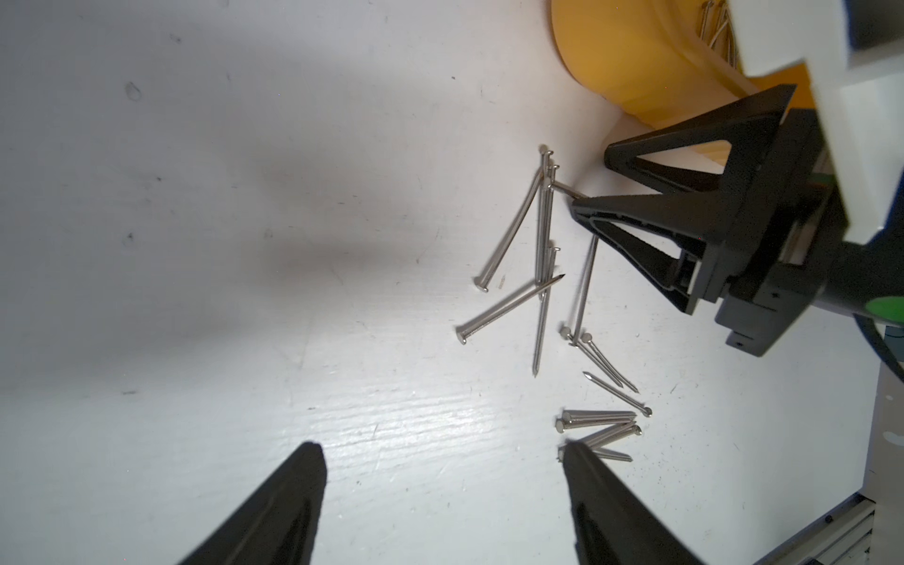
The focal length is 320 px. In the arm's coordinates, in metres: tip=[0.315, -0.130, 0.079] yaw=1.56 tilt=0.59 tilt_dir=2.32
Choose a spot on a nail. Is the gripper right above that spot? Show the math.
Nail: pixel (497, 312)
Going straight down, the gripper lands at: (388, 377)
Error right in the picture ≈ 0.061 m
Error up in the picture ≈ 0.027 m
Picture right, in the arm's axes = (cos(yaw), sin(yaw)) = (cos(1.56), sin(1.56)) = (0.011, 1.000)
Picture up, in the arm's axes = (-sin(yaw), cos(yaw)) = (-1.000, 0.011)
Move = error right × picture right + error up × picture up = 0.061 × (0.011, 1.000) + 0.027 × (-1.000, 0.011) = (-0.026, 0.061) m
Goal = tip + move = (0.315, -0.130) + (-0.026, 0.061) = (0.289, -0.069) m
Distance to move = √((-0.026)² + 0.061²) = 0.066 m
Lined up (within 0.02 m)? 0.066 ≥ 0.02, so no
